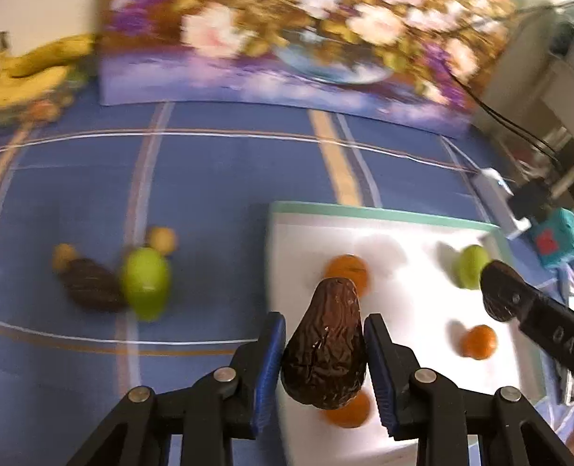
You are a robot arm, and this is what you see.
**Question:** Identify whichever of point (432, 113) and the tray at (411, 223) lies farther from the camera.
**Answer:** point (432, 113)

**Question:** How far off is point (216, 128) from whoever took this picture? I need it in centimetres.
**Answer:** ~31.5cm

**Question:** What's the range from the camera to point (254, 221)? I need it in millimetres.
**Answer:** ~260mm

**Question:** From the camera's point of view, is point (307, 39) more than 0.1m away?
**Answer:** yes

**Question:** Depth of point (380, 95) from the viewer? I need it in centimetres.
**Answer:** ~36.9cm

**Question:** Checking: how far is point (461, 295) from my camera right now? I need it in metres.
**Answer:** ~0.265m

